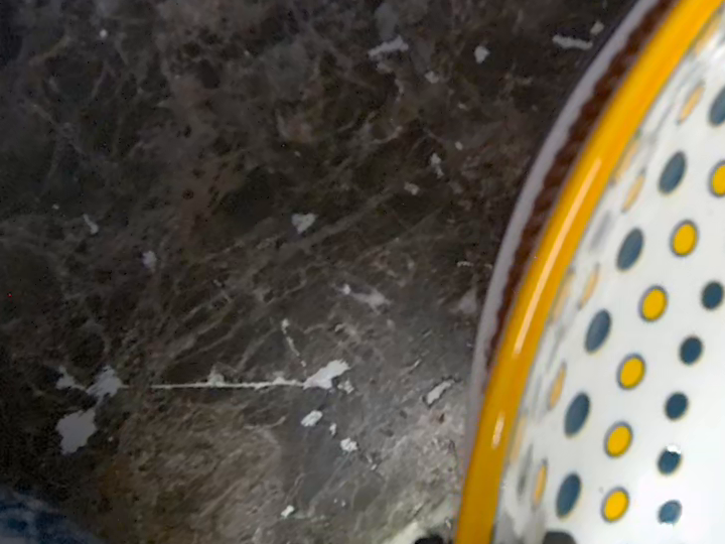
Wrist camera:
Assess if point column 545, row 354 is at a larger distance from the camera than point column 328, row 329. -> nope
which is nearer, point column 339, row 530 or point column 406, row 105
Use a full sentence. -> The nearer to the camera, of point column 339, row 530 and point column 406, row 105, is point column 406, row 105.
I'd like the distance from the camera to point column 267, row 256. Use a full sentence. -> In this image, the depth of point column 267, row 256 is roughly 6.2 in.
